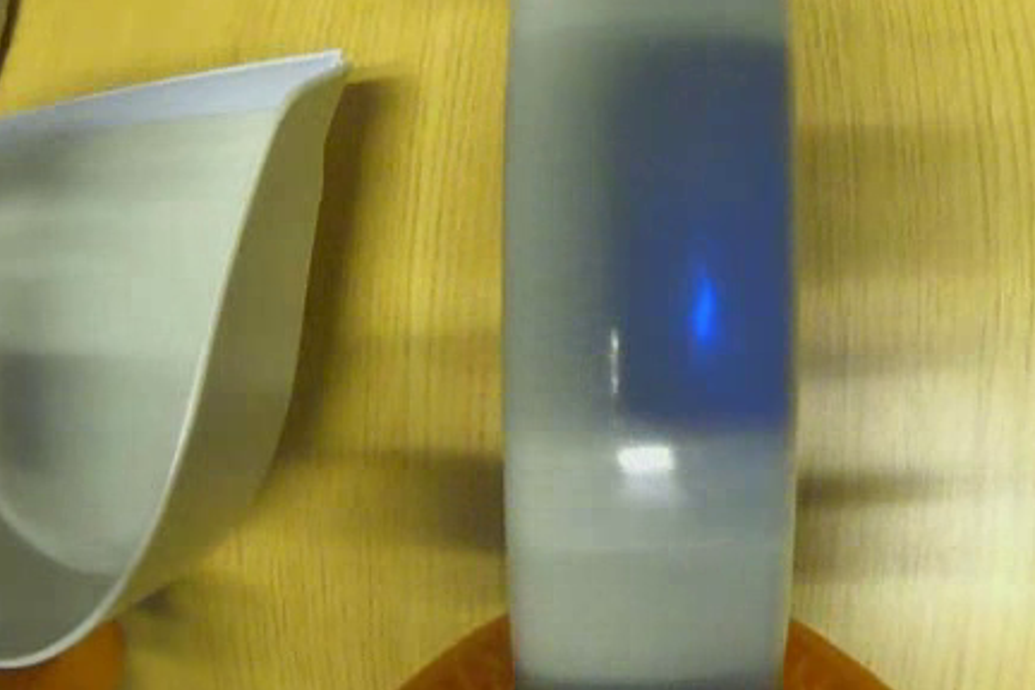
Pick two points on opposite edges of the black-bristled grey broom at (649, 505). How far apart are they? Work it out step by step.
Physical span ~ 3.5 cm
Edge pixels: (506, 505), (791, 505)
Span in pixels = 791 - 506 = 285 px
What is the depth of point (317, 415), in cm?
19.4
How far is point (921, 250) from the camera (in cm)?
17.4
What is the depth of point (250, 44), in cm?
20.4
